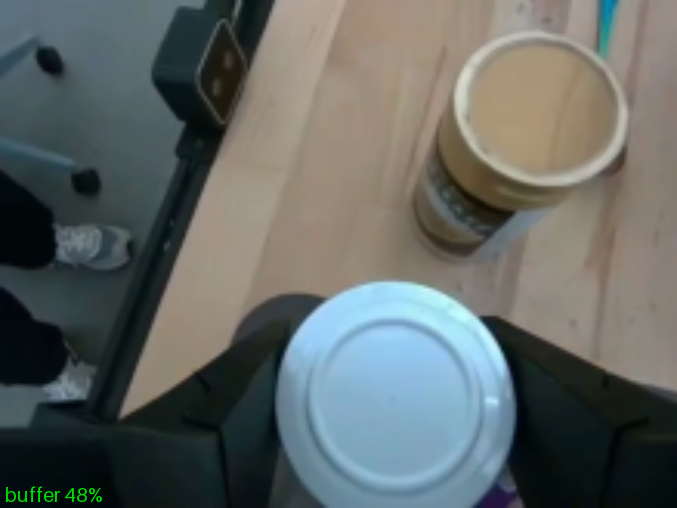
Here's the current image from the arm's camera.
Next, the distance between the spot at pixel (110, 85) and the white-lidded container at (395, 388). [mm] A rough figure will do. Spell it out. One thousand three hundred sixty-three millimetres.
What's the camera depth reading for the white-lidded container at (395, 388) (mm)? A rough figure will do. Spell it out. Eighty-four millimetres.
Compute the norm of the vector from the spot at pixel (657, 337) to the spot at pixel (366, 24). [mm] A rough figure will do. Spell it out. Two hundred forty-nine millimetres.
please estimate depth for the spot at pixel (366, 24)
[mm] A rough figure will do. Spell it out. Two hundred ninety millimetres.
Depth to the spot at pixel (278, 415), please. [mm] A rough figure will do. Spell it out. Eighty-five millimetres.
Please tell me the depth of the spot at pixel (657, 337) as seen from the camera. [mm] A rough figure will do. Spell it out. Two hundred forty-one millimetres.
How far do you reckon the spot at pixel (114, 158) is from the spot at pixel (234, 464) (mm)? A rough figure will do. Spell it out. One thousand two hundred forty-seven millimetres.
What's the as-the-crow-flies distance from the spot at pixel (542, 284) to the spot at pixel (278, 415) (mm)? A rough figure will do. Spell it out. Two hundred five millimetres.
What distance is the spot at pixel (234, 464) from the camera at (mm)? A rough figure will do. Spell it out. Sixty-six millimetres.
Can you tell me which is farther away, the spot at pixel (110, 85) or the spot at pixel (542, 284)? The spot at pixel (110, 85).
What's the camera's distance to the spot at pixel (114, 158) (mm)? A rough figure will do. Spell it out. One thousand one hundred fifty-one millimetres.
